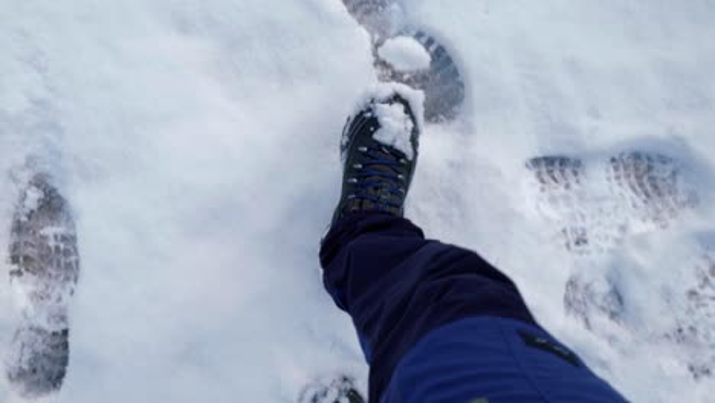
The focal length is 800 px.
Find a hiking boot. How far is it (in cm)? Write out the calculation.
Pixel: (378, 157)
Edge pixels: (364, 211), (394, 93)
Apparent span = sqrt((394 - 364)**2 + (211 - 93)**2) = 122 px
Real span ~ 17.5 cm
Distance = focal length * real span / apparent span = 800 * 17.5 / 122 = 114.8 cm
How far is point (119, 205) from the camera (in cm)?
110.6
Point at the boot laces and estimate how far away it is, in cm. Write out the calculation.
Pixel: (379, 177)
Edge pixels: (376, 145), (382, 208)
Apparent span = sqrt((382 - 376)**2 + (208 - 145)**2) = 63 px
Real span ~ 9.0 cm
Distance = focal length * real span / apparent span = 800 * 9.0 / 63 = 114.3 cm
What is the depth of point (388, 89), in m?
1.175
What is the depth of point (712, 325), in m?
1.172
